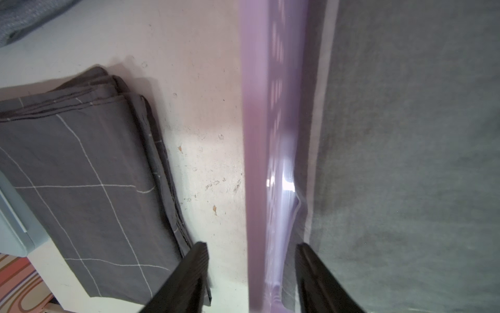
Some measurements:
1. After a 38 mm push forward along its pointing axis, is the end effector still shy of the pillowcase near column 405, row 162? Return a boolean.
False
2. which way to nudge the arm for the pillowcase near column 405, row 162, left or right
Right
3. Before grasping, in my camera's picture, do I need to go up or down to point straight at the pillowcase near column 405, row 162?
Up
